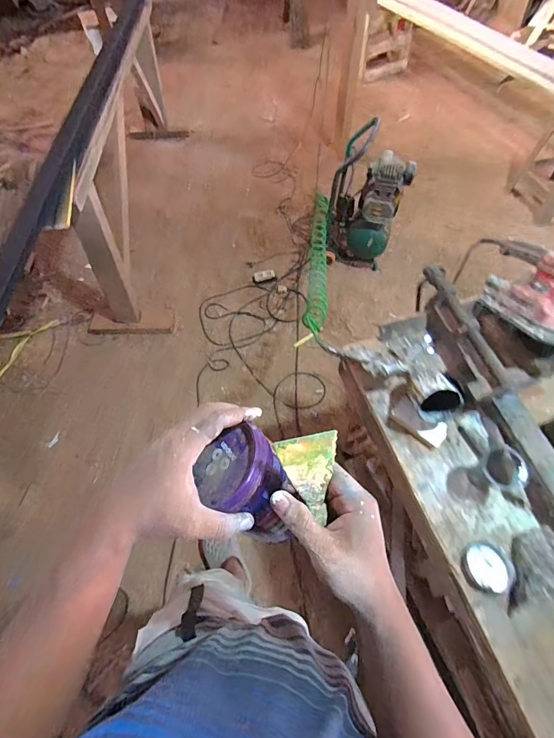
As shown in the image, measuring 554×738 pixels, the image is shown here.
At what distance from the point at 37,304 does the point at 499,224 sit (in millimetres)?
2443

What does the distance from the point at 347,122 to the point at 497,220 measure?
3.315ft

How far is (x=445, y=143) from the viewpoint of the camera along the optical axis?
2.361 meters

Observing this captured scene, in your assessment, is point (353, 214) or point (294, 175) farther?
point (294, 175)

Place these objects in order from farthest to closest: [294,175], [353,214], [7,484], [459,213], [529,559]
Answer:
[294,175]
[459,213]
[353,214]
[7,484]
[529,559]

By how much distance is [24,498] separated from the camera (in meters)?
1.491

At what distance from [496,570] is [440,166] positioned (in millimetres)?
2327

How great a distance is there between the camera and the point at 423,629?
1.163 meters

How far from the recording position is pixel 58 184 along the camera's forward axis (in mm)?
1154

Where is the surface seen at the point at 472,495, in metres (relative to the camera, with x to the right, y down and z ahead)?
(0.361, 0.234, 0.692)

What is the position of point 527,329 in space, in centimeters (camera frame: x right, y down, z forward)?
(49.5, -7.9, 73.8)

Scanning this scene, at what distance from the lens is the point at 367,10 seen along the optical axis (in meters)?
1.693

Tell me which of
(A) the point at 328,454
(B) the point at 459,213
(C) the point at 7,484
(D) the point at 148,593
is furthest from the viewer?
(B) the point at 459,213

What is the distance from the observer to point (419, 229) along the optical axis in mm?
2074

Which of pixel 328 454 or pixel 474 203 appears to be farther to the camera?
pixel 474 203

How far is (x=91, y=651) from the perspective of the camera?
1.148 feet

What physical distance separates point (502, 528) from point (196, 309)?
157.2 centimetres

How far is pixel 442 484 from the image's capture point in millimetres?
698

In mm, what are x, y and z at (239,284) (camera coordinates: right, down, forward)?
(-198, -447, 1968)

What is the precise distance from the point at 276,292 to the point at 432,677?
5.575ft

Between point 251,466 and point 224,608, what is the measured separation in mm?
379

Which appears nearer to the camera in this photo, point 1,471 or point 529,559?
point 529,559

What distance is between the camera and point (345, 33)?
183.1 centimetres
